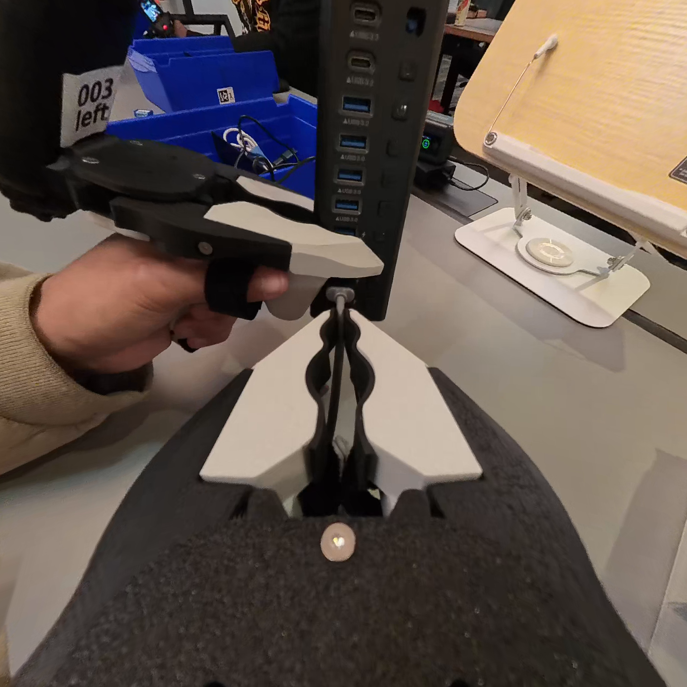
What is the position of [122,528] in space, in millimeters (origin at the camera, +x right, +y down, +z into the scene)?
(-42, 35, 55)

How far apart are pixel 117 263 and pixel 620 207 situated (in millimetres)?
370

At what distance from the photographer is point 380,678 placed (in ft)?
0.121

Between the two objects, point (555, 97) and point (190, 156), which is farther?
point (555, 97)

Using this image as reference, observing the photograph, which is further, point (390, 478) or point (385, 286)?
point (385, 286)

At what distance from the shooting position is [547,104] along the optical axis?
28.2 centimetres

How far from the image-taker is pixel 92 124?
0.134 metres

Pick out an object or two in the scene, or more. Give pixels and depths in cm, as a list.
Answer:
- wooden book stand [576,104]: 26.9 cm
- hub [375,149]: 13.8 cm
- grey plug [340,293]: 16.9 cm
- grey worktop [520,409]: 26.5 cm

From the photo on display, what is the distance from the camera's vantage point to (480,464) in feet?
0.217

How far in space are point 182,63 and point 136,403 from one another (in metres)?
0.747

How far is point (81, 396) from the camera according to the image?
0.546 ft

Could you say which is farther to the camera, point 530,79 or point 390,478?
point 530,79

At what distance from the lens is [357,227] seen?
0.159m

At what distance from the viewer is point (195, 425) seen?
7.6 cm

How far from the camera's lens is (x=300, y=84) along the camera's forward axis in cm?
97.6

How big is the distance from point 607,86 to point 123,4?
36.2cm

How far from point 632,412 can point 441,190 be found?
0.425 meters

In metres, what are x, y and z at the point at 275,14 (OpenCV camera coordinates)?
(-0.201, -0.976, 0.856)
